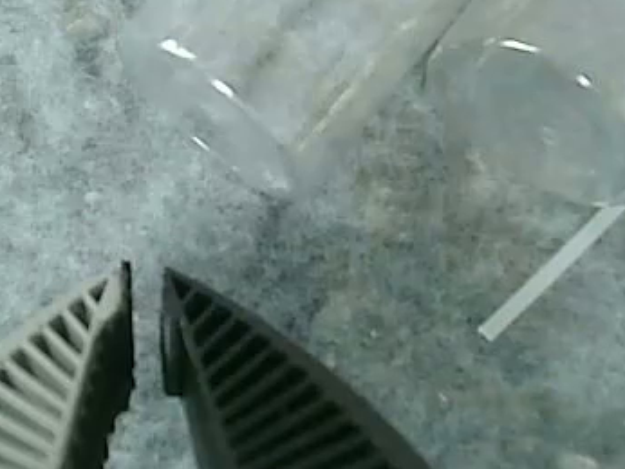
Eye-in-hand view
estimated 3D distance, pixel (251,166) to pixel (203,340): 41 mm
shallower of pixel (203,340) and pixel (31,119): Pixel (203,340)
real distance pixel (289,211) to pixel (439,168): 29 mm
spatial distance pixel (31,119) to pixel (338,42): 59 mm
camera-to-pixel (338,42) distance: 146 mm
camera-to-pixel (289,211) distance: 150 mm
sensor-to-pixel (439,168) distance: 154 mm
